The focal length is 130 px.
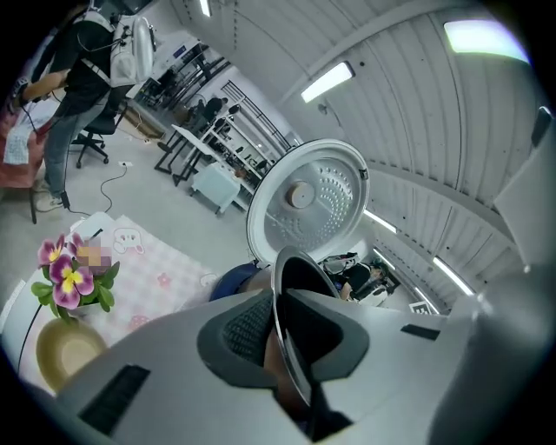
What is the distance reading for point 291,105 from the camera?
253.3cm

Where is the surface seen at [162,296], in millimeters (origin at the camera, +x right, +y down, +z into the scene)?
(-262, 164, 224)

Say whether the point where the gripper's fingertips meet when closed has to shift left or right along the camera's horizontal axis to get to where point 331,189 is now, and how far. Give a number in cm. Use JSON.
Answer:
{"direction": "right", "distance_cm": 9.1}

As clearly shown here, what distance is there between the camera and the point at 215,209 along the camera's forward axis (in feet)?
7.795

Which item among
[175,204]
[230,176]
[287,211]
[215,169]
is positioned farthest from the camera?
[230,176]

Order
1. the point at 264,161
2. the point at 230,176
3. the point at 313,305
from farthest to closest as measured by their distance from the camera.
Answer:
the point at 264,161
the point at 230,176
the point at 313,305

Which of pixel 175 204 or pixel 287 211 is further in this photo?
pixel 175 204

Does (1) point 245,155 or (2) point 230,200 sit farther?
(1) point 245,155

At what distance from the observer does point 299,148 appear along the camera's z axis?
0.492ft

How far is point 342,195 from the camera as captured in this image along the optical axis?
0.246 meters

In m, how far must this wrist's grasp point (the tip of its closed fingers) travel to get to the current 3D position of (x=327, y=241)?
0.239

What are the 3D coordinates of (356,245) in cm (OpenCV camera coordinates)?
(265.1, 67.0, 399.5)

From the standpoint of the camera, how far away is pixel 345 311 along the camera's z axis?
0.065 meters

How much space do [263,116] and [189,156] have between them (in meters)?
2.383

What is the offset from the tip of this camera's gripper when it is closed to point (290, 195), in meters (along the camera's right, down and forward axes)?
(0.012, -0.097, 0.082)

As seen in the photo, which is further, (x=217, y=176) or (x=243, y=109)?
(x=243, y=109)

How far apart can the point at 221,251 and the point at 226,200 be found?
2.912 feet

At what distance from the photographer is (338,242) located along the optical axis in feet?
1.057

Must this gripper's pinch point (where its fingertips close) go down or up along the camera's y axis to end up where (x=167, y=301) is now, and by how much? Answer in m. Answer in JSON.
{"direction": "down", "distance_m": 0.120}

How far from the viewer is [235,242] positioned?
219.4 cm

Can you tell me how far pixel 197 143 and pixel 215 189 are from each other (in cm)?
80.0

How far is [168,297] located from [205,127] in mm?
3662

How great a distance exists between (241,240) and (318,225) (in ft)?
7.373

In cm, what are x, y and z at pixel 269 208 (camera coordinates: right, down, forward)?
(-1.1, -2.6, 19.7)

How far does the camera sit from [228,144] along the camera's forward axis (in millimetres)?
2731

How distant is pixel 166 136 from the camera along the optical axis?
2.181 meters

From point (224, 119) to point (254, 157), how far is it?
1122mm
